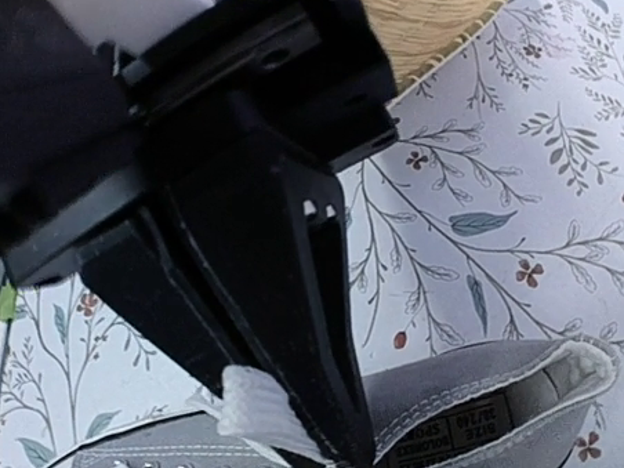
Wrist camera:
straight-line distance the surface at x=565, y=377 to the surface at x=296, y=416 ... 10 cm
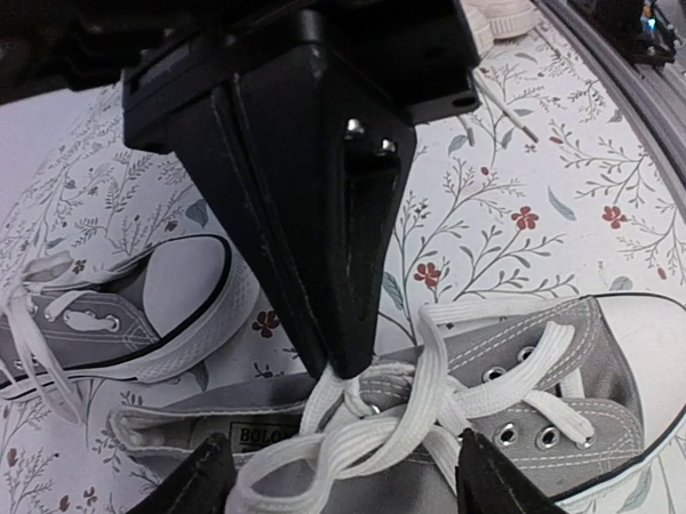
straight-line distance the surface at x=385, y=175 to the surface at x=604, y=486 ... 15 cm
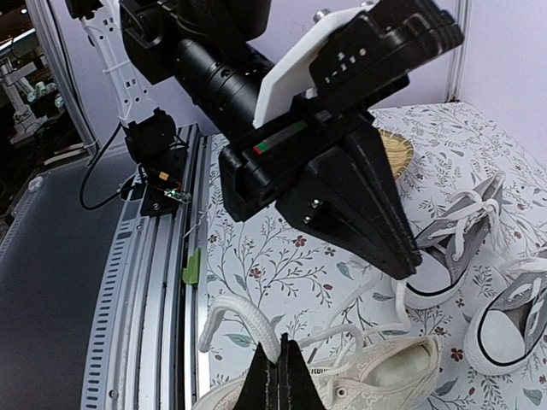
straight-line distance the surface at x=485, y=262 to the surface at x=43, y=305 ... 68 cm
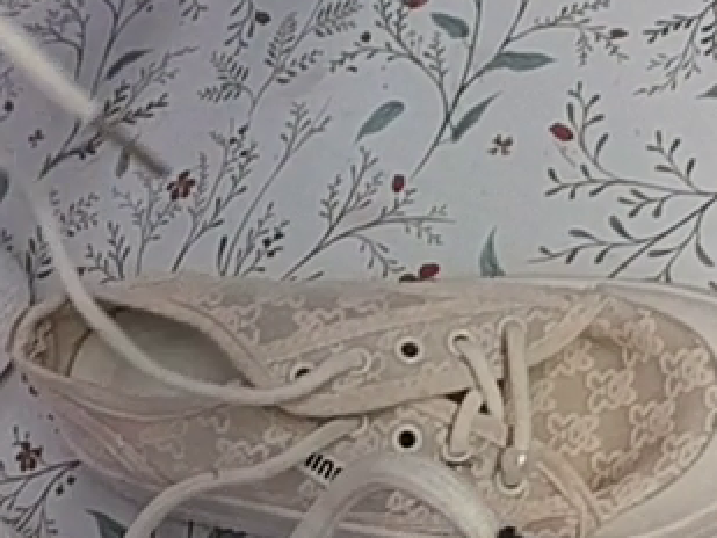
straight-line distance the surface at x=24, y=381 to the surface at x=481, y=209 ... 21 cm
